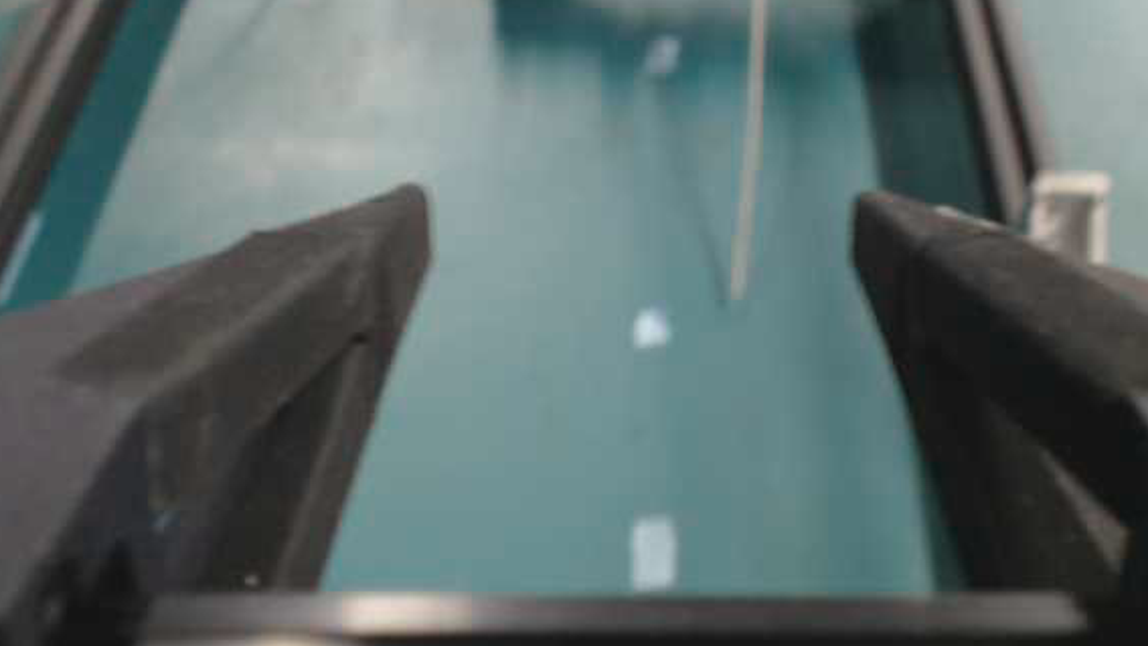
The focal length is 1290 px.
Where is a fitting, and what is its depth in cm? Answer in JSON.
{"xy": [1074, 217], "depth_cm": 34.7}
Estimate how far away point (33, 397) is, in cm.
9.4
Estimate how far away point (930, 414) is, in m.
0.138
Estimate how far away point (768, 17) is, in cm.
48.3
